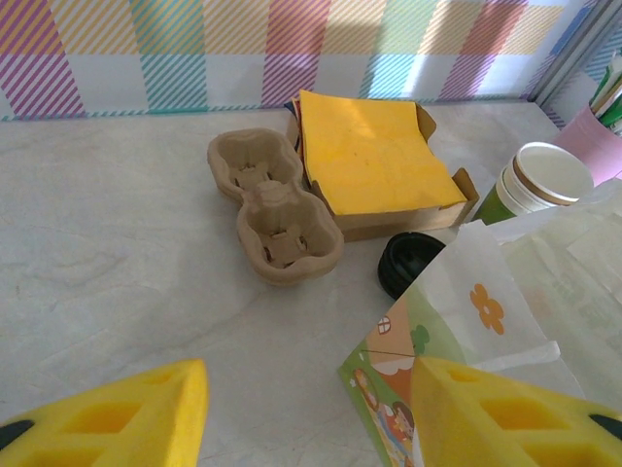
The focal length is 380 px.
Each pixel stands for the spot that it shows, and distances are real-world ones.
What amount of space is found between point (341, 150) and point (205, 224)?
21.0 cm

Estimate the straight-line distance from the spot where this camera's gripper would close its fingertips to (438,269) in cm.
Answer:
14.5

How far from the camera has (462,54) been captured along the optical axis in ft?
2.208

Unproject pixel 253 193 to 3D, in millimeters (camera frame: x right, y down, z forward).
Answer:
(-60, -47, 436)

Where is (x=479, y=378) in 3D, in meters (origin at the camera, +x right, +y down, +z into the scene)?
(0.035, 0.029, 0.076)

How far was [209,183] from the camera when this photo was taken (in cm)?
50.4

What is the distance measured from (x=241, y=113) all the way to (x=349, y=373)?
42.7 cm

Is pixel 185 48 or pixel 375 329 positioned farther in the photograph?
pixel 185 48

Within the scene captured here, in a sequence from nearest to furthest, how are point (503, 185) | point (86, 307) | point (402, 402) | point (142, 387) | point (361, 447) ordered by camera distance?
point (142, 387), point (402, 402), point (361, 447), point (86, 307), point (503, 185)

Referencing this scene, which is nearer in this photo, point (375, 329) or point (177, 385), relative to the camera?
point (177, 385)

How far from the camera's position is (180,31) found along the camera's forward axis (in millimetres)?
502

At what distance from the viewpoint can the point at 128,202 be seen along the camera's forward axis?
0.466 m

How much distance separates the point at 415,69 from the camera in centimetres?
66.8

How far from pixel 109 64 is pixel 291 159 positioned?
283 millimetres

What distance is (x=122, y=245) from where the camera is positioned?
1.414 ft

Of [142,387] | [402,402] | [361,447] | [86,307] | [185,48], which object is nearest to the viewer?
[142,387]

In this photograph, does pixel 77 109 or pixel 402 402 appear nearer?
pixel 402 402

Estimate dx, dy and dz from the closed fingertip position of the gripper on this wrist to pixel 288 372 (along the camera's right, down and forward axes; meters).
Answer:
(-0.018, 0.103, 0.290)

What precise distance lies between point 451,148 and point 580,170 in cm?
23.6

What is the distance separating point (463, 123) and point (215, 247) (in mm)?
509

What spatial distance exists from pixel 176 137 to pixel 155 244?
0.183 metres

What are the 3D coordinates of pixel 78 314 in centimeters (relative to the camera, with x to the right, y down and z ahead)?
(-22.8, 8.0, 37.9)

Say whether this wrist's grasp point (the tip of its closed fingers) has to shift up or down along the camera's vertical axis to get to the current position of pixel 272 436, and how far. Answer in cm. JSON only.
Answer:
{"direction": "down", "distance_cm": 14.9}

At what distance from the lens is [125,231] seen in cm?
44.2

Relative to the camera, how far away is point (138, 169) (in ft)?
1.634

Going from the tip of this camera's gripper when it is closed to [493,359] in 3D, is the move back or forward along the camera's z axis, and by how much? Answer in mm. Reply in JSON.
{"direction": "forward", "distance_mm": 73}

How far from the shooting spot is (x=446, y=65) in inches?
26.80
